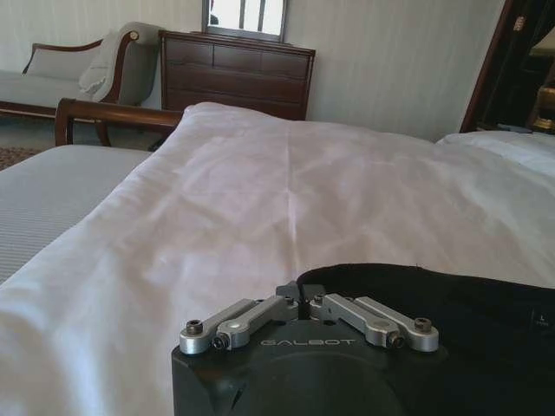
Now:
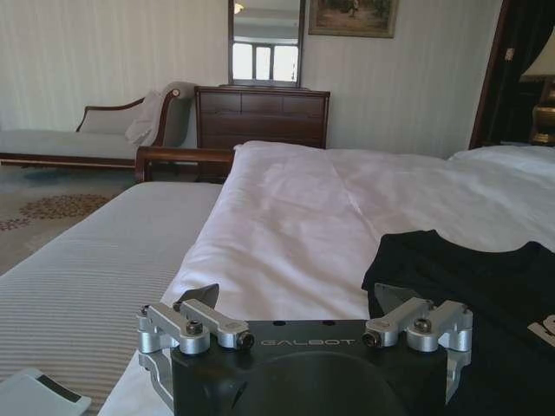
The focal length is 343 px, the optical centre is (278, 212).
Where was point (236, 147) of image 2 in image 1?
[186, 109]
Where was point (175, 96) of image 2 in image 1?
[133, 40]
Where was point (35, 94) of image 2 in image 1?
out of view
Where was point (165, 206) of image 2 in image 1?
[73, 181]
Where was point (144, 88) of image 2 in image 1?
[103, 28]
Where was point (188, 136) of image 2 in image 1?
[154, 89]
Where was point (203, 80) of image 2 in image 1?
[172, 23]
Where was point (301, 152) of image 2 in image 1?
[257, 122]
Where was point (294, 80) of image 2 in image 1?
[277, 33]
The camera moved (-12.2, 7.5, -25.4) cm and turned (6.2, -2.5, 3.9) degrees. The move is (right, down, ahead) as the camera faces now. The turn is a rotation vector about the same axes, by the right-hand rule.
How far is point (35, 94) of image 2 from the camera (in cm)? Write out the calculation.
In image 1: out of view, so can't triangulate
Depth by eye ~ 324.9 cm
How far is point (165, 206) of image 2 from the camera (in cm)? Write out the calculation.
In image 1: (73, 181)
Lens distortion: small
Corrected for the turn = (73, 181) rotated by (-6.2, 2.5, -3.9) degrees = (93, 232)
Disparity in x = 93 - 165 = -72 px
Pixels from centre = 93 - 278 = -185 px
Depth = (focal length * move right - pixels from centre * move ahead) / disparity = (343 * (-12.2) - (-185) * (-25.4)) / (-72) = (-4184.6 - 4699) / (-72) = -8883.6 / (-72) = 123.4 cm
